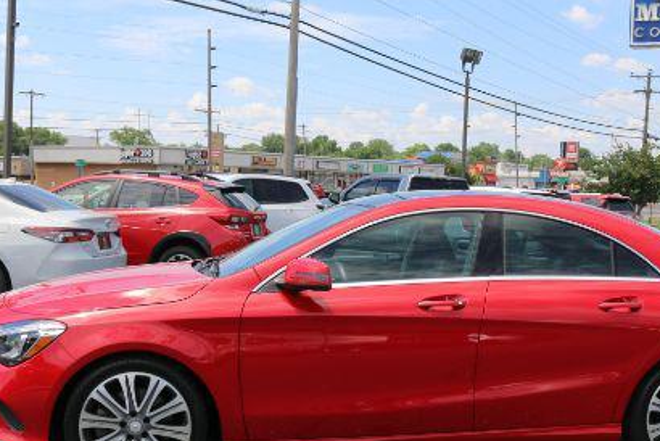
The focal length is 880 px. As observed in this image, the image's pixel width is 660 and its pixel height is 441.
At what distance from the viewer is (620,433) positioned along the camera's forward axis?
450 cm

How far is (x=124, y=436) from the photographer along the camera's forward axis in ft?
14.0

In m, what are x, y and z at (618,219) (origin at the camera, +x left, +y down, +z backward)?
(-1.60, -0.01, -4.77)

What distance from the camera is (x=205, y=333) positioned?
422 centimetres

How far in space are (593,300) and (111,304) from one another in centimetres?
240

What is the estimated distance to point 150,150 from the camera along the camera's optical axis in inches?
3007

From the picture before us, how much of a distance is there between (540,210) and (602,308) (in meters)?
0.62

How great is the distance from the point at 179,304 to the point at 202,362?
0.98 feet

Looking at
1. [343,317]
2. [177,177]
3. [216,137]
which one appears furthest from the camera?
[216,137]

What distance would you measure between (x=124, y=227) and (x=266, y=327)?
8.10 meters

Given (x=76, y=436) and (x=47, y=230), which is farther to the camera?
(x=47, y=230)

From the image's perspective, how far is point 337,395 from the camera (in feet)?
14.0

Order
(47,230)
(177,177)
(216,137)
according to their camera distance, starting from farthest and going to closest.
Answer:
(216,137) > (177,177) > (47,230)

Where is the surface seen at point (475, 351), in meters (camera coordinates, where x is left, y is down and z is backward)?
(-0.72, 0.65, -4.31)

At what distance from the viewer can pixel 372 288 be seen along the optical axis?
4.35m

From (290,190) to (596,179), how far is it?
28029 millimetres

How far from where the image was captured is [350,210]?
4751mm

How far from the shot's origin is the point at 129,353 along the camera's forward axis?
167 inches

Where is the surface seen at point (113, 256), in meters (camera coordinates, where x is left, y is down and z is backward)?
(2.36, 0.40, -9.82)

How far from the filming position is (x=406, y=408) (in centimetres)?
430

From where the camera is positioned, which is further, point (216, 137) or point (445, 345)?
point (216, 137)

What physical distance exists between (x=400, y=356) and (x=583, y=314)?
97 cm
